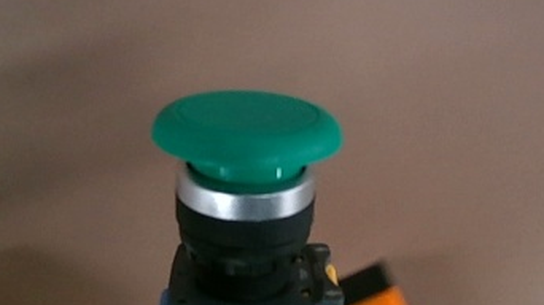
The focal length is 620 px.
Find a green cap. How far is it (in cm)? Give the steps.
Position in the image: (245, 132)
Endpoints: (154, 123), (338, 151)
Apparent size = √((338 - 154)² + (151 - 123)²) = 186 px
Real size ≈ 3.7 cm
Depth = focal length × real size / apparent size = 620 × 3.7 / 186 = 12.3 cm
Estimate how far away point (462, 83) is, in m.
0.38
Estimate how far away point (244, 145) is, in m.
0.12
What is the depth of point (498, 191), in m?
0.42
